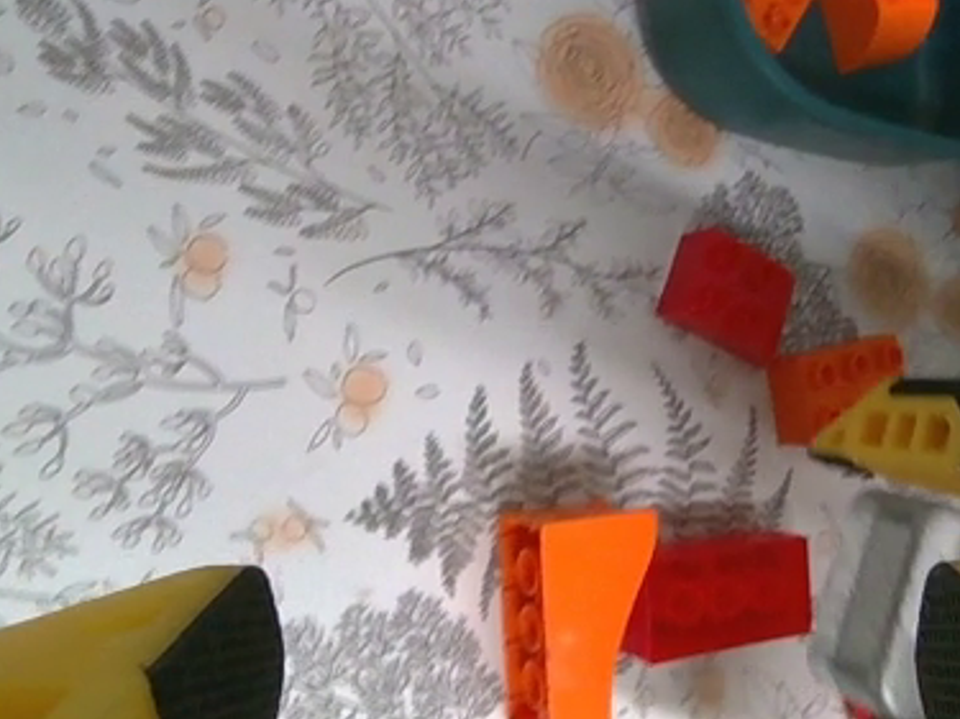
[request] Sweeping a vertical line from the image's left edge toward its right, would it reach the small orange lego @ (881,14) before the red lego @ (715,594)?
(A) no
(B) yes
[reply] (A) no
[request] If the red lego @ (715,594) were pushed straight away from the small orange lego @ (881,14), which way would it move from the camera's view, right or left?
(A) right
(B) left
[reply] (B) left
